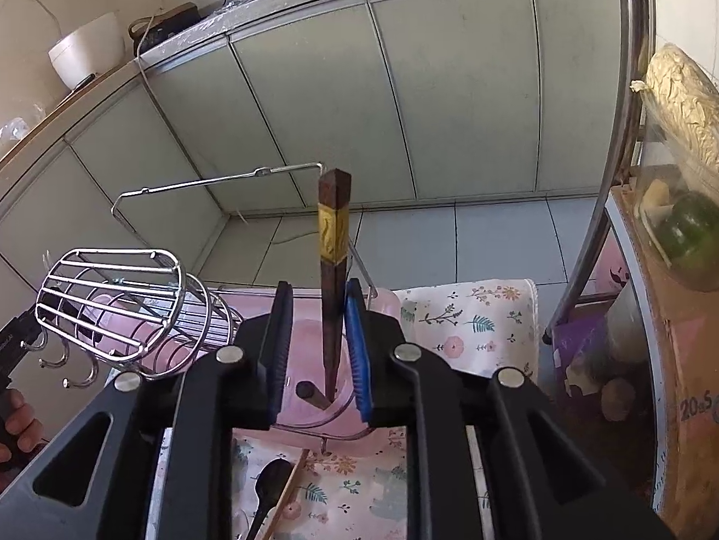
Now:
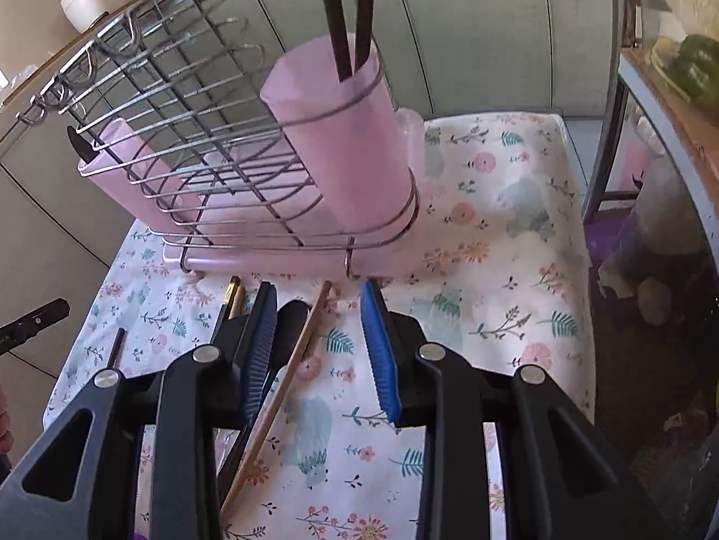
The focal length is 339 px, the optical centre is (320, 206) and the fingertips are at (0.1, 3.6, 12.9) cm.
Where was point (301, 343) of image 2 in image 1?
[286, 492]
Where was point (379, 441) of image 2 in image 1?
out of view
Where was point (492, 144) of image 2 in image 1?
[463, 328]
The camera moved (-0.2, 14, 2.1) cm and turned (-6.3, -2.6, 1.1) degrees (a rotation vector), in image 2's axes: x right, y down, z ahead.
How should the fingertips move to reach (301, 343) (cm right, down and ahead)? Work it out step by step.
Match in image 1: (286, 492)
Lens distortion: too large to triangulate
Depth ≈ 23.5 cm
Right of the camera ≈ -1.4 cm
Down from the camera ≈ 10.1 cm
From the fingertips = (right, down, depth) − fingertips = (-1.4, 10.1, 23.5) − (0.1, 3.6, 12.9) = (-1.5, 6.5, 10.6) cm
Between the fingers? no
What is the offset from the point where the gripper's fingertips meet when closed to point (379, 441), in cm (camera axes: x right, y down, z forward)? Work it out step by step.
Match in image 1: out of view, so can't triangulate
Depth ≈ 17.4 cm
Right of the camera ≈ 3.7 cm
Down from the camera ≈ 14.8 cm
From the fingertips = (right, down, depth) − fingertips = (3.7, 14.8, 17.4) − (0.1, 3.6, 12.9) = (3.6, 11.2, 4.5) cm
Between the fingers? no
